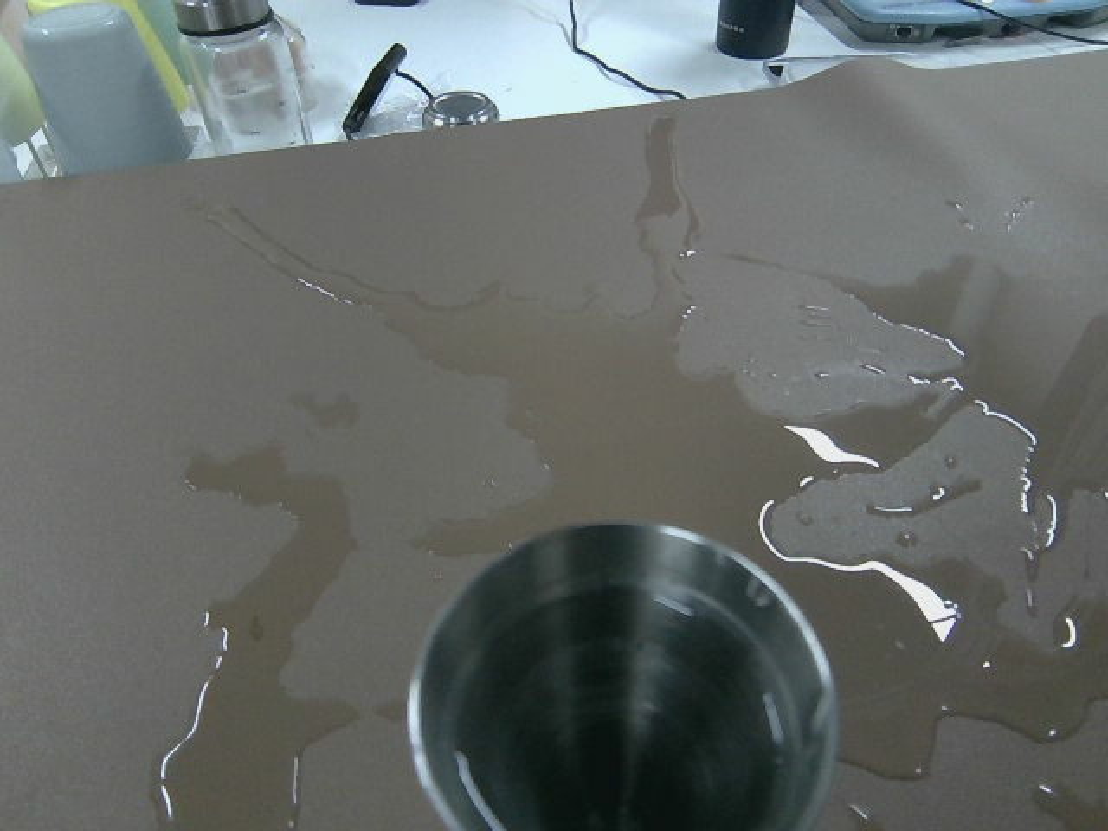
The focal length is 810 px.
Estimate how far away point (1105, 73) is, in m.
0.481
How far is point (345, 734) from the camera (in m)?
0.207
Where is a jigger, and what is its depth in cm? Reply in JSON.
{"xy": [622, 684], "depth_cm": 11.8}
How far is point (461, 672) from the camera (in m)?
0.100
